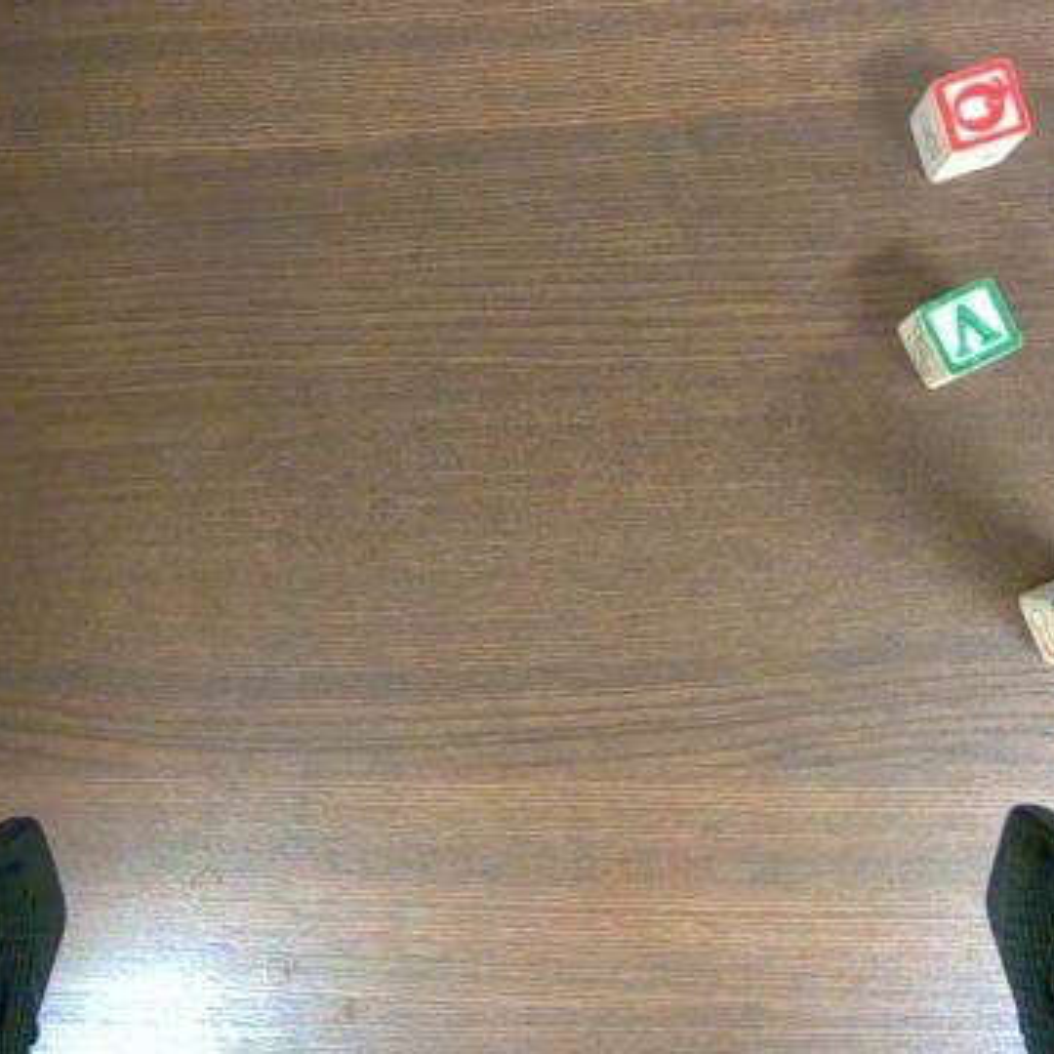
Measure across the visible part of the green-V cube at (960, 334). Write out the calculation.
Physical span: about 3.0 cm
Edge pixels: (942, 296), (977, 367)
Span in pixels = sqrt((977 - 942)^2 + (367 - 296)^2) = 79 px
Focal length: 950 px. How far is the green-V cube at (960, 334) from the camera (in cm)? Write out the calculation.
Depth = focal length * physical span / span in pixels = 950 * 3.0 / 79 = 36.1 cm
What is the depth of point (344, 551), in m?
0.415
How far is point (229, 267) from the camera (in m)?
0.424
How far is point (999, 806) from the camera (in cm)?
38.0
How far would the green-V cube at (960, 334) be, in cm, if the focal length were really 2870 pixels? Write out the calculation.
Depth = focal length * physical span / span in pixels = 2870 * 3.0 / 79 = 109.0 cm
